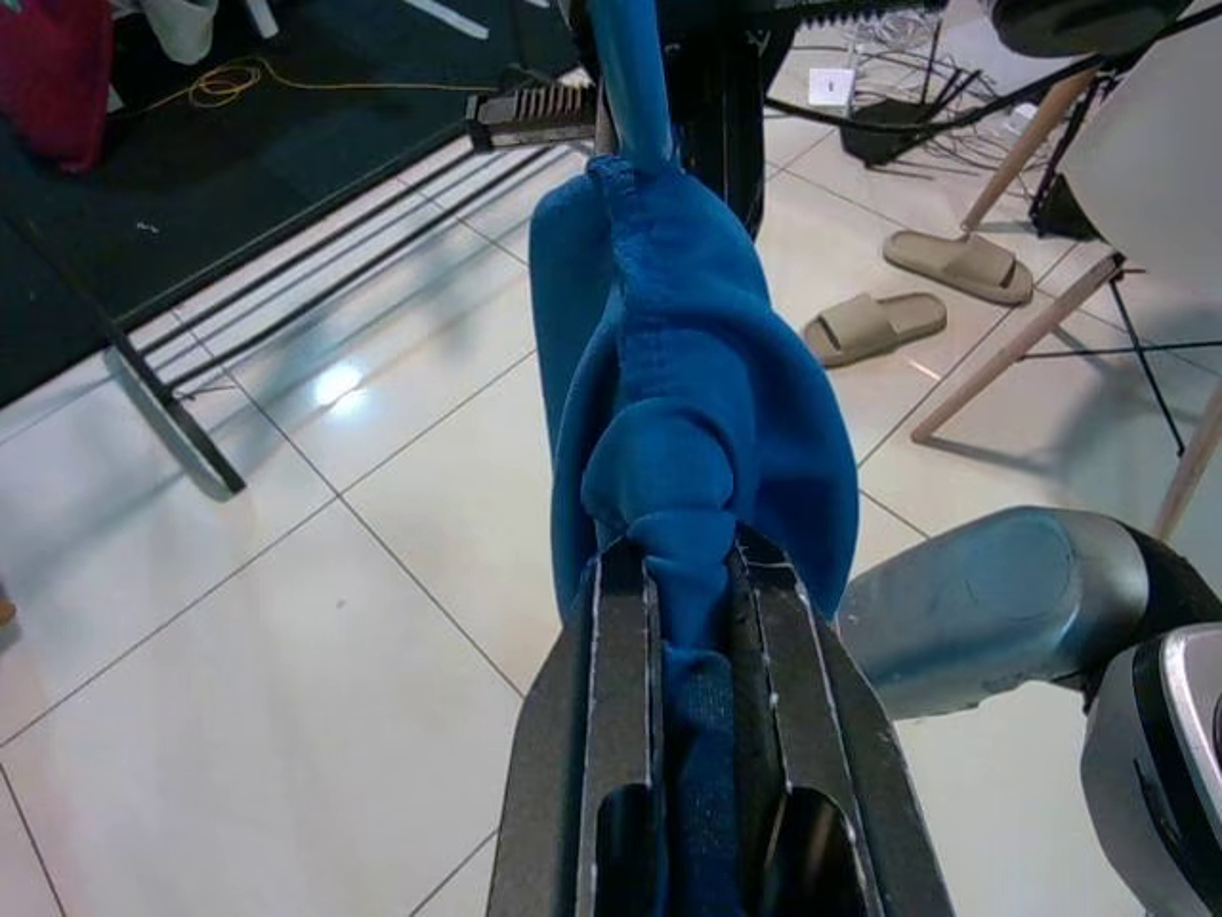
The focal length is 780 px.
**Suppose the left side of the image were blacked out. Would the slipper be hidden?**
no

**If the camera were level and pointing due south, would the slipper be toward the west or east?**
west

